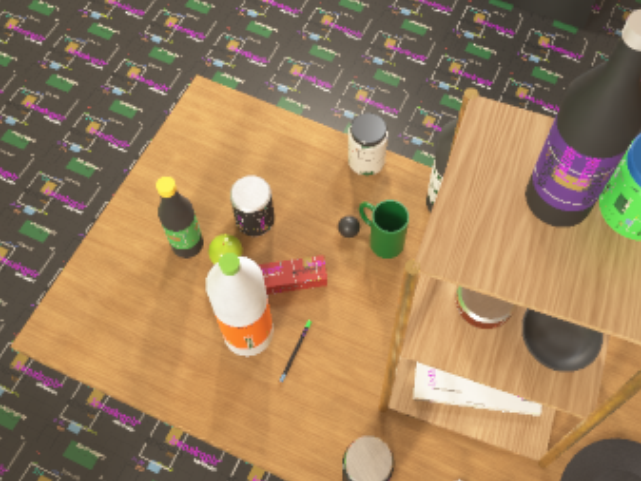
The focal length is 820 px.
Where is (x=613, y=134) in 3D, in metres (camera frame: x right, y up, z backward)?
(0.266, 0.096, -0.720)

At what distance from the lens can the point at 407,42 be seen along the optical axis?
8.836ft

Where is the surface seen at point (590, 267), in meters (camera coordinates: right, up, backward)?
(0.292, -0.028, -0.872)

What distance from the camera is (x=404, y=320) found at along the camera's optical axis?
1.004 metres

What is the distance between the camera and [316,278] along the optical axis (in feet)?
4.902

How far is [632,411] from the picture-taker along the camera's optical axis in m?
1.416

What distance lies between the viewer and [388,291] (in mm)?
1518

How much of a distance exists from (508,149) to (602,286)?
0.189m

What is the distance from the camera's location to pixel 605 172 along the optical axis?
784 millimetres

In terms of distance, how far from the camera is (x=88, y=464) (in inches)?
84.62

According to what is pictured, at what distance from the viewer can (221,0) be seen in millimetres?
2779

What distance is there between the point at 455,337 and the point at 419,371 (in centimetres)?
28.8
